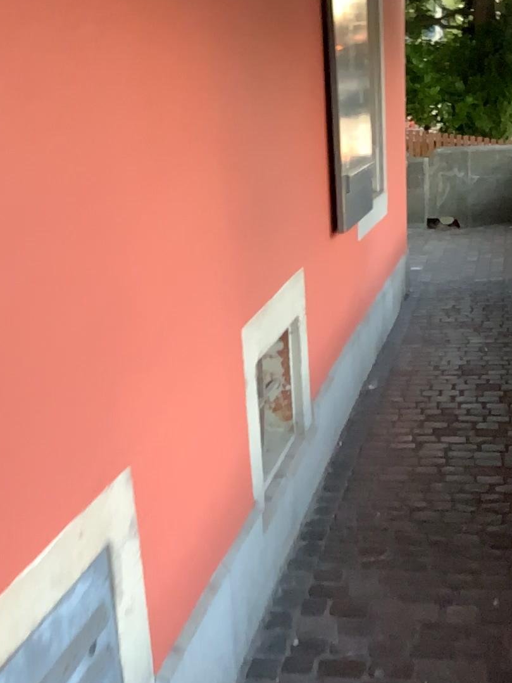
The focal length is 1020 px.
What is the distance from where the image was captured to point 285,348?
3.30 meters

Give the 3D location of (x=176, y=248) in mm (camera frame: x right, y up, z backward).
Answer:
(-165, 192, -2149)

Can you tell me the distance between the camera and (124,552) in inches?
68.5

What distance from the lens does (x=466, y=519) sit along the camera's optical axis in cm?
330

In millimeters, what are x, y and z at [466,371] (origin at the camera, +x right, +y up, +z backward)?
(1030, -147, -4955)

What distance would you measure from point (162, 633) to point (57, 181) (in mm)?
914

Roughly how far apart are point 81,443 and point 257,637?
1.22 m

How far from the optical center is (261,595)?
276 centimetres

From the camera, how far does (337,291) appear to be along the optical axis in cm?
442

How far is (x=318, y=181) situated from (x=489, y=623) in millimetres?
1962

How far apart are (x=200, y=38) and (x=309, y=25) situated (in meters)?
1.45

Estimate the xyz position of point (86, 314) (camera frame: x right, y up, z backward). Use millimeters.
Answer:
(-272, 42, -1661)

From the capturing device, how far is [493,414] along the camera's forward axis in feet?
14.1

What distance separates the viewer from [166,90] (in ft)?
7.00

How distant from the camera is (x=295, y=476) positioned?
3425 millimetres

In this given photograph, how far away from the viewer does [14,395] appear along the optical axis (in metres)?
1.40
